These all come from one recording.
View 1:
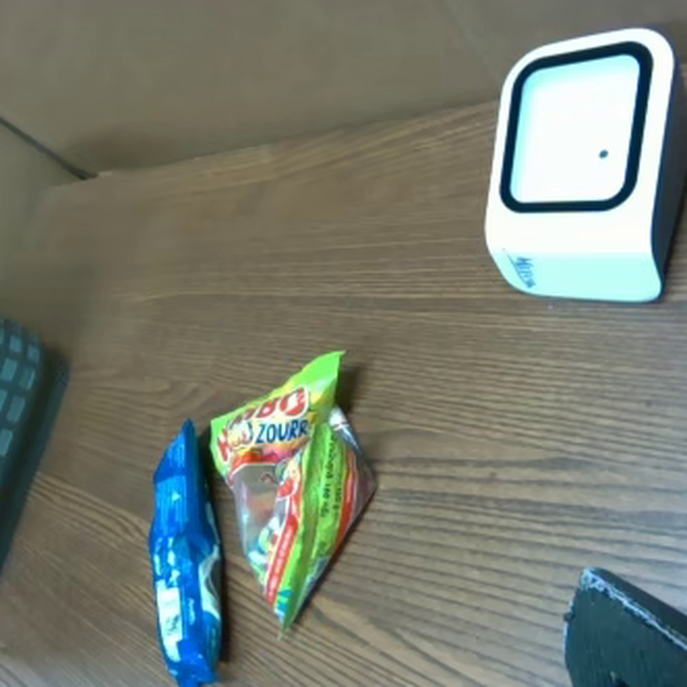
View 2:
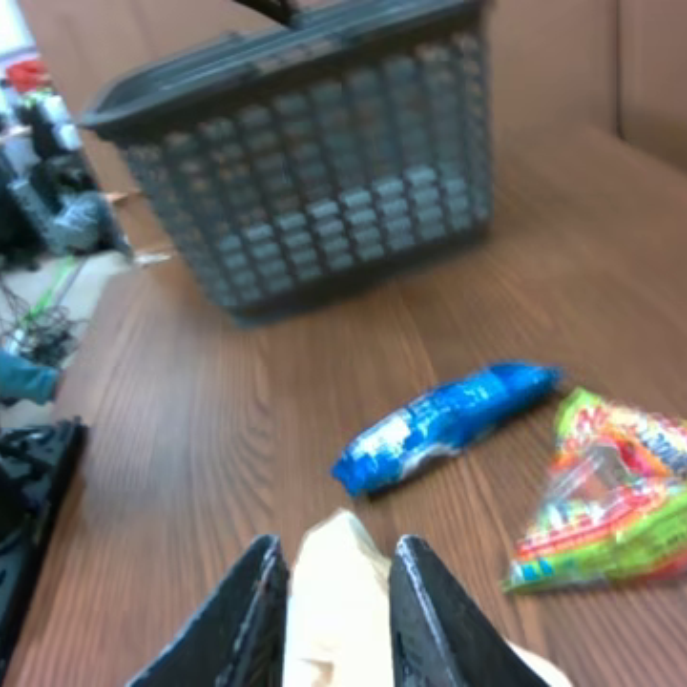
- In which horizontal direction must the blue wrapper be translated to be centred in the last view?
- Left.
